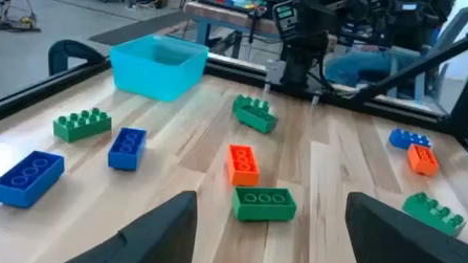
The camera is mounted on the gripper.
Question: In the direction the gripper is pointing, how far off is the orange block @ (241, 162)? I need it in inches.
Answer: The orange block @ (241, 162) is 11.5 in ahead.

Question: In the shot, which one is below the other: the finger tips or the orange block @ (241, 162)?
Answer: In the shot, the finger tips are below the orange block @ (241, 162).

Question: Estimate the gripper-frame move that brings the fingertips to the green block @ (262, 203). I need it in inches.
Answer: The hand-frame displacement from the fingertips to the green block @ (262, 203) is 0.2 in to the right, 4.8 in down and 8.7 in forward.

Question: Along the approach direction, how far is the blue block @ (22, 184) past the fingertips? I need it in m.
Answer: The blue block @ (22, 184) is 0.183 m ahead.

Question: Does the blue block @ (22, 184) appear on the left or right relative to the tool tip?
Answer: My answer: left.

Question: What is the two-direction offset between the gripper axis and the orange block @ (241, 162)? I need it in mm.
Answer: Go 19 mm to the left and 103 mm down.

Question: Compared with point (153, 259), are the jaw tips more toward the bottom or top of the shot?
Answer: The jaw tips are closer to the top edge than point (153, 259).

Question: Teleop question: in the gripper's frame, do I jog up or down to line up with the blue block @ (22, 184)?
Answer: To aim directly at the blue block @ (22, 184), the end effector must shift, in its own frame, down.

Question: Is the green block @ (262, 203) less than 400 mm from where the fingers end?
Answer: yes

